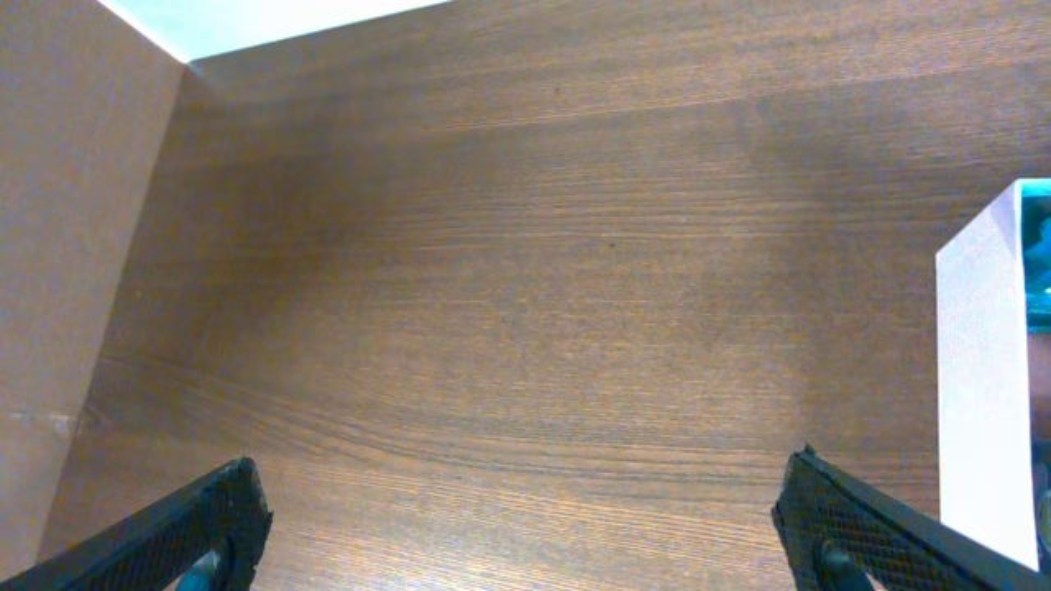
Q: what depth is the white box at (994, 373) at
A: Approx. 226 mm
